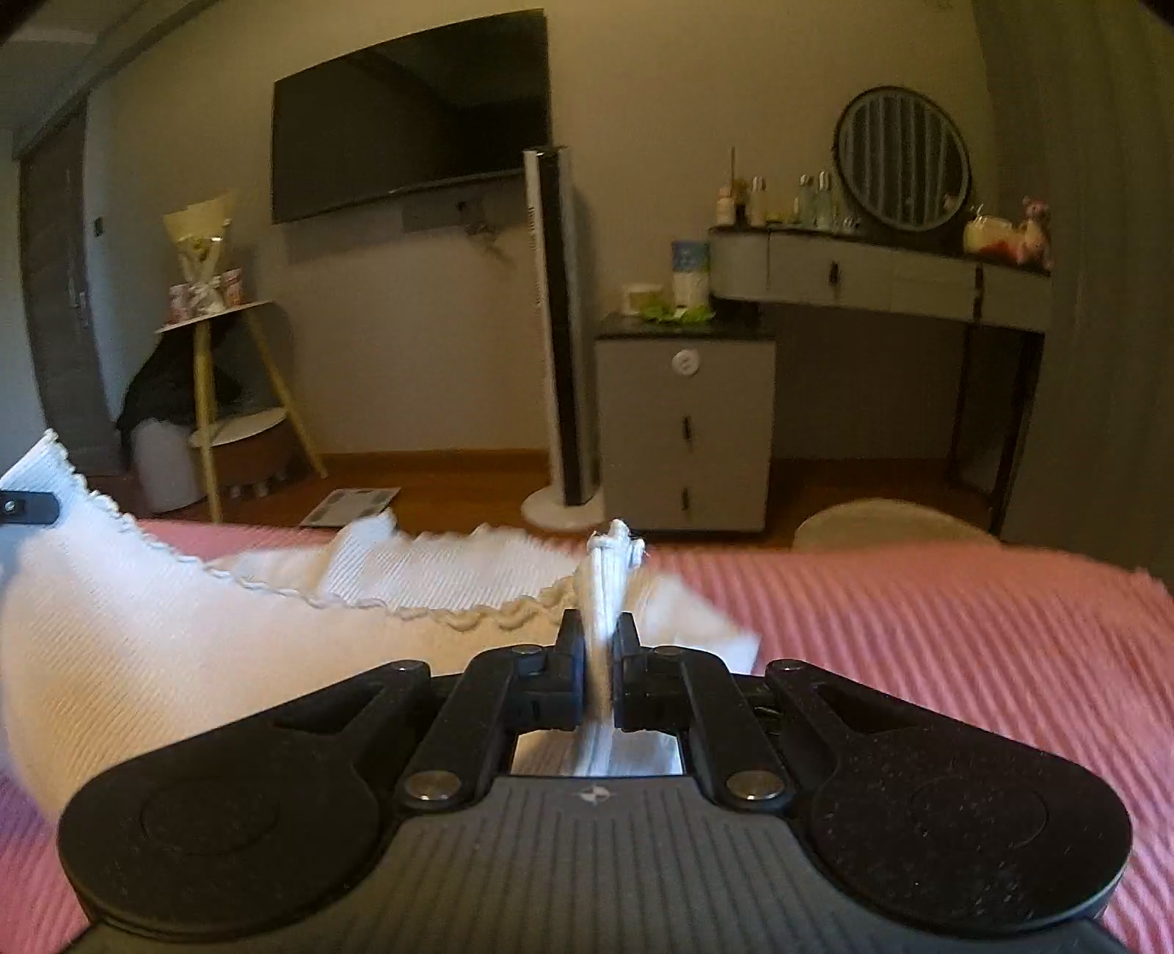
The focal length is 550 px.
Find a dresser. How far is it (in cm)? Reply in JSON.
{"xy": [687, 398], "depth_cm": 119.0}
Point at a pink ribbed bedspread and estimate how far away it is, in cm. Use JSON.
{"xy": [1049, 650], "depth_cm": 24.3}
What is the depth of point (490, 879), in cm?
4.4
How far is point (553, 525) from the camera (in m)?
1.473
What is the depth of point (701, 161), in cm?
126.2
